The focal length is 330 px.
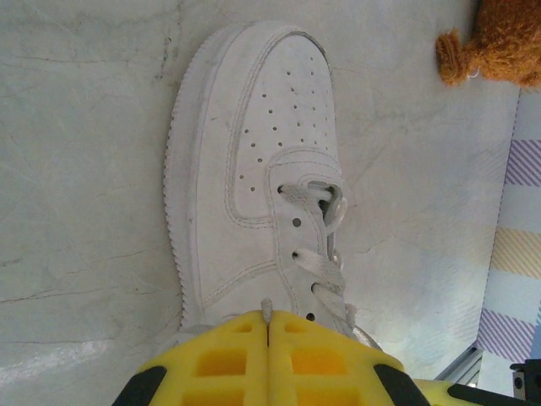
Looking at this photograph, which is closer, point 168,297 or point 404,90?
point 168,297

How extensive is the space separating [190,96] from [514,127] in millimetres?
733

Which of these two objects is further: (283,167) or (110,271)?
(110,271)

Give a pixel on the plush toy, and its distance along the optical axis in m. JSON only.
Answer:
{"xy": [499, 38], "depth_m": 0.361}

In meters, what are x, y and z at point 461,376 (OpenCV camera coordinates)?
(0.367, 0.323, 0.615)

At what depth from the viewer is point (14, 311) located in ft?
0.45

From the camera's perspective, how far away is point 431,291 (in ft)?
1.46

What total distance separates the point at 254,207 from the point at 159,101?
7.5 centimetres

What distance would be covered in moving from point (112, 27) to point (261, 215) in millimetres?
106

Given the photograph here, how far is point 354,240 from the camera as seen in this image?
0.30 m

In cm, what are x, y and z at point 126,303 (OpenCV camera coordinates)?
(-7.1, 5.0, 16.8)

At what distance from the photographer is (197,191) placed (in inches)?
5.86

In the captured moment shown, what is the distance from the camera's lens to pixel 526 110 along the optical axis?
0.64 metres

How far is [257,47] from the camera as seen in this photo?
0.15m

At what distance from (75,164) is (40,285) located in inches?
2.13

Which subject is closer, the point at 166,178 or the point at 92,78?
the point at 92,78

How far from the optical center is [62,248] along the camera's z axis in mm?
145

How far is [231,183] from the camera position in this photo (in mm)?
141
